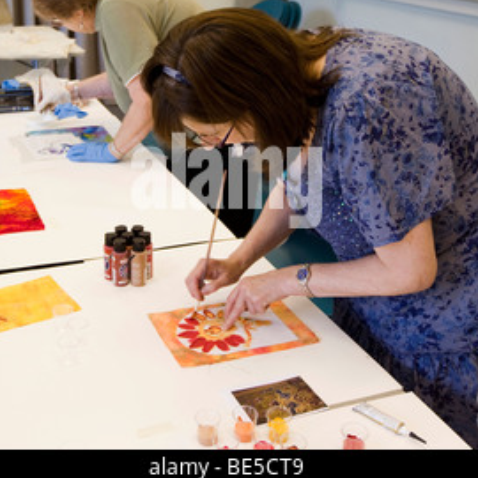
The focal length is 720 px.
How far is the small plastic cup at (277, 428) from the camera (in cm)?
110.9
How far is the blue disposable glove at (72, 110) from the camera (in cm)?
273.8
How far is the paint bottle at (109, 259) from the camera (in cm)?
154.9
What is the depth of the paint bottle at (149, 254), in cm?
156.4
